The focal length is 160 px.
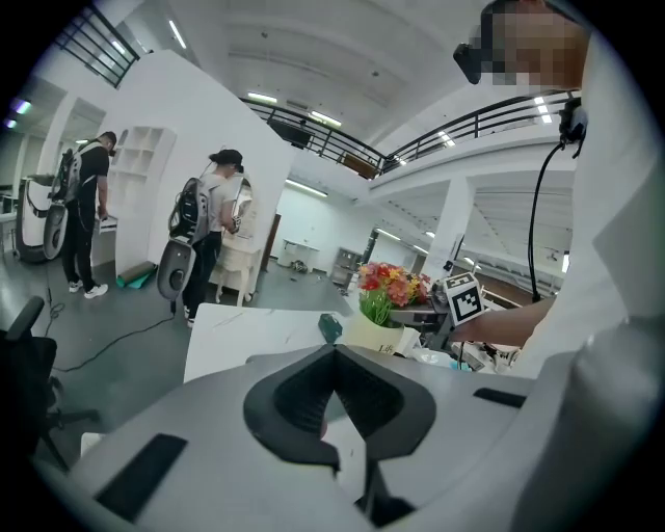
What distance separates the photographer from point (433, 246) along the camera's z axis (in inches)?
63.16

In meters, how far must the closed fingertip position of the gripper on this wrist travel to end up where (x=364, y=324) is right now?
0.189

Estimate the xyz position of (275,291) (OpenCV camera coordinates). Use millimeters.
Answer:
(-995, 410, 2671)

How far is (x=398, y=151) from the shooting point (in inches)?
118.27

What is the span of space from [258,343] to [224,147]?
7.540ft

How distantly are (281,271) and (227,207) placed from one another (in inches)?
107.46

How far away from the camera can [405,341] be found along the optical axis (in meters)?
1.676

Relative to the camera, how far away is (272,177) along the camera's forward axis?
174.7 cm

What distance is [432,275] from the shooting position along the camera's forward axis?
5.070ft

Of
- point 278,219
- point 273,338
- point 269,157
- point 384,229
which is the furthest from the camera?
point 384,229

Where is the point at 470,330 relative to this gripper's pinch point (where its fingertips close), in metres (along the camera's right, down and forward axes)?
(0.280, 0.077, 0.142)

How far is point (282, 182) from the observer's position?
1803 millimetres

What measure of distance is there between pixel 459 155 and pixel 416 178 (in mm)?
806

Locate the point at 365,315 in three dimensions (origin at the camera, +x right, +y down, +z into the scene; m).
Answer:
(0.063, 0.089, 0.287)

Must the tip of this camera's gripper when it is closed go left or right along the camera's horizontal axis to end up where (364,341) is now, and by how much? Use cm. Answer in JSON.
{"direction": "right", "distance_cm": 5.4}

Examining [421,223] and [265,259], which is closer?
[265,259]

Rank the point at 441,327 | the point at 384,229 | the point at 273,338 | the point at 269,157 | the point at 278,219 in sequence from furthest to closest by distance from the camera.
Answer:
the point at 384,229
the point at 278,219
the point at 269,157
the point at 273,338
the point at 441,327

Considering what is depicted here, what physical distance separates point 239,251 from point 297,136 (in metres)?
3.374

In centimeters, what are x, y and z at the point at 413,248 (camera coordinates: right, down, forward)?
(300.0, -72.5, 542.3)

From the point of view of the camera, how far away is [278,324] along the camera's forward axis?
0.610m

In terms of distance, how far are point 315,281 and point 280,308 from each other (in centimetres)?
190.8

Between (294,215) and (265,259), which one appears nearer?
(265,259)

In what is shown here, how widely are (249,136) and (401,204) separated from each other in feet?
11.582

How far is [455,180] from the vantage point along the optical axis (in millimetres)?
1441

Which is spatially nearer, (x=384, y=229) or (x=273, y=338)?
(x=273, y=338)

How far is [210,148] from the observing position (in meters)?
1.381

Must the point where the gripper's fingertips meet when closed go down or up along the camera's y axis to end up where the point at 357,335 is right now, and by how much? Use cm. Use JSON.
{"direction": "down", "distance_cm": 7.7}
